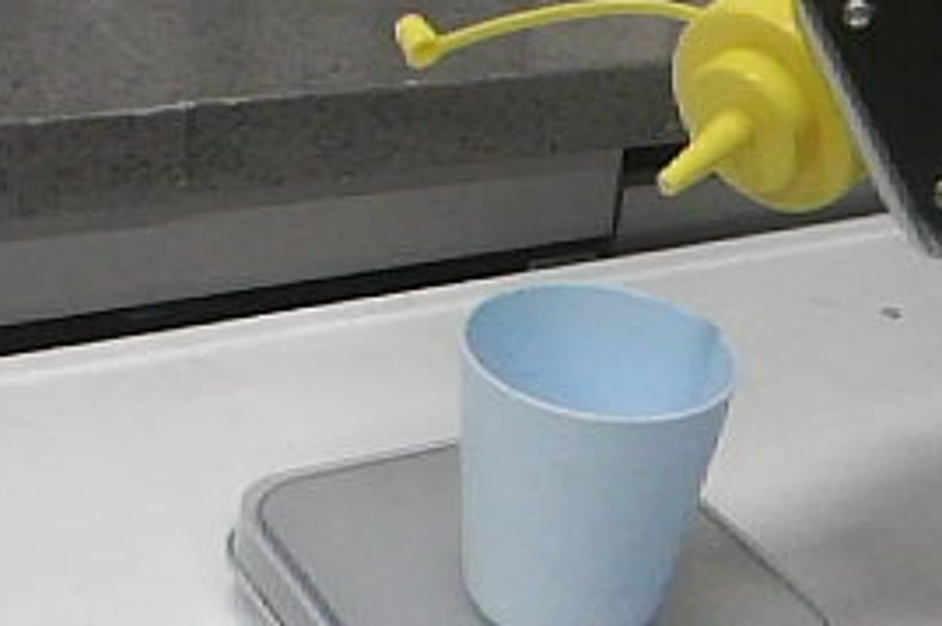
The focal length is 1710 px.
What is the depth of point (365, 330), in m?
0.701
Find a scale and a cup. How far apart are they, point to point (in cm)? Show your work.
Scale: pixel (341, 550), depth ≈ 50.1 cm
Cup: pixel (597, 386), depth ≈ 48.9 cm
Offset across the image ≈ 8.8 cm
Depth offset = 50.1 - 48.9 = 1.2 cm
Total distance = sqrt(offset across the image^2 + depth offset^2) = sqrt(8.8^2 + 1.2^2) = 8.9 cm
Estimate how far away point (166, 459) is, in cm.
59.8
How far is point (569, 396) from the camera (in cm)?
49.0
